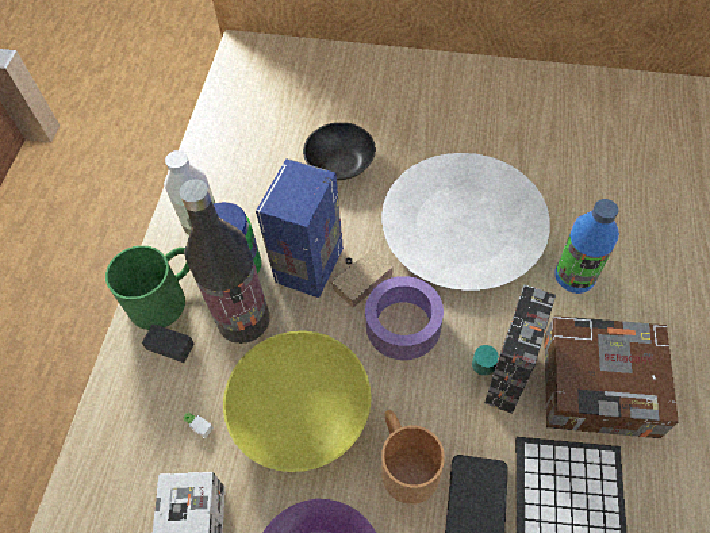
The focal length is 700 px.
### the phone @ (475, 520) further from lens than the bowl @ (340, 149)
no

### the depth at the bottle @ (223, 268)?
about 81.9 cm

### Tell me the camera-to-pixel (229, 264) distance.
about 81.9 cm

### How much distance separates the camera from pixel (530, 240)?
about 103.6 cm

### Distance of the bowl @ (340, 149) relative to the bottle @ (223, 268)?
about 40.8 cm

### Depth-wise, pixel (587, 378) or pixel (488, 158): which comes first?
pixel (587, 378)

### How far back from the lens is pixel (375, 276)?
about 100.4 cm

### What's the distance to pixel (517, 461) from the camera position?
about 86.7 cm

